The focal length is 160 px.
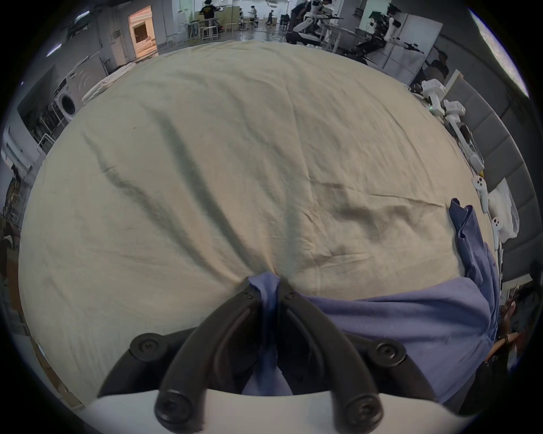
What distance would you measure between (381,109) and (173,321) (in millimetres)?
409

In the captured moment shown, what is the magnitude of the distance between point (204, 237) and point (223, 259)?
0.021 metres

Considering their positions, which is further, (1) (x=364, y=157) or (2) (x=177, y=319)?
(1) (x=364, y=157)

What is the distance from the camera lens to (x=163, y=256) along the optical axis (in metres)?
0.099

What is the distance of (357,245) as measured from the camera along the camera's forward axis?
0.128 m

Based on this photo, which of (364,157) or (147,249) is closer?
(147,249)

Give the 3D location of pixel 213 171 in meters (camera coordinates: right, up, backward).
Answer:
(-0.046, 0.037, -0.118)

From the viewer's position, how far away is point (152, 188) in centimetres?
10.5

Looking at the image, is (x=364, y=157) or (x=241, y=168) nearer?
(x=241, y=168)

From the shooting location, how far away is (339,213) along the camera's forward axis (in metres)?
0.131

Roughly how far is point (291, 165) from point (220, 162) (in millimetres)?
59

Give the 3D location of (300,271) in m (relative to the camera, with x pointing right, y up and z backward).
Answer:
(0.022, -0.041, -0.117)

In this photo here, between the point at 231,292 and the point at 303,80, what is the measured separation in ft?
1.005

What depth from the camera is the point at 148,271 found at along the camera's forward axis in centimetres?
9.3

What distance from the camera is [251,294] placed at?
0.087m

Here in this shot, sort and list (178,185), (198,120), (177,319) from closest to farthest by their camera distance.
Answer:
(177,319)
(178,185)
(198,120)

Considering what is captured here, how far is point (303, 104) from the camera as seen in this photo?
16.5 centimetres

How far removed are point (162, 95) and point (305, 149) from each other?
9.40 inches

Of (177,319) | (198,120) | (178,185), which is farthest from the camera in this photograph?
(198,120)

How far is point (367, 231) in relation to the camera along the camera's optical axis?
13.3cm

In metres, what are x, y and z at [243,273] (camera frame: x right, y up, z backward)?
(-0.021, -0.041, -0.110)

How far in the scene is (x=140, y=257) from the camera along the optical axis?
9.2cm
